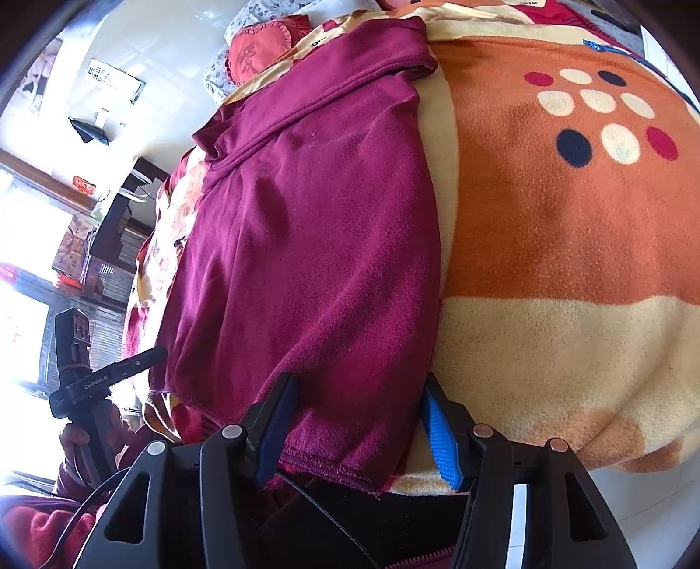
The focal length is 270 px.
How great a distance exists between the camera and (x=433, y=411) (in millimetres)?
95

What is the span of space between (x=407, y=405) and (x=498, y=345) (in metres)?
0.050

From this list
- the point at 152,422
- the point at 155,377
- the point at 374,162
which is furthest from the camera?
the point at 152,422

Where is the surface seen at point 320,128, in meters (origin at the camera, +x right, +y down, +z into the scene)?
(-0.031, -0.182, 0.223)

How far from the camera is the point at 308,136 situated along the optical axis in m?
0.230

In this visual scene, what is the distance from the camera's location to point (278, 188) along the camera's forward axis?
0.221m

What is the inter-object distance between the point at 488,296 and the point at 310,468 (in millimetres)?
116

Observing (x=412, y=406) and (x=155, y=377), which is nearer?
(x=412, y=406)

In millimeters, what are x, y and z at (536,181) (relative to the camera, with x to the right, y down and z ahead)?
(110, -77, 120)

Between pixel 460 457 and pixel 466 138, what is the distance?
192 mm

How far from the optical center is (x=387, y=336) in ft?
0.385

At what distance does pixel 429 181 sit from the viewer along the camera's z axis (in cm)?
14.1

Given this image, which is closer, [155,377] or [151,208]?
[155,377]

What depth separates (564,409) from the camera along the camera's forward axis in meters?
0.085

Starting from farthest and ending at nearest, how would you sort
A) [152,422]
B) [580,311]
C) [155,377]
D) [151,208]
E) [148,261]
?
1. [151,208]
2. [148,261]
3. [152,422]
4. [155,377]
5. [580,311]

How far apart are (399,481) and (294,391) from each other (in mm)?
71

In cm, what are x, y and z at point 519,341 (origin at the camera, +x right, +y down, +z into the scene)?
(7.6, 1.4, 10.6)

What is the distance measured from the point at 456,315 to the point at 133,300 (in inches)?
24.10

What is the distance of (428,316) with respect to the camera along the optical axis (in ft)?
0.387

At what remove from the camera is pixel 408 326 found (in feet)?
0.378

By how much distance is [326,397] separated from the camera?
0.118 meters

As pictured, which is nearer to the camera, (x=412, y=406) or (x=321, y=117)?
(x=412, y=406)

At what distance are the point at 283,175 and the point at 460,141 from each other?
0.157 meters
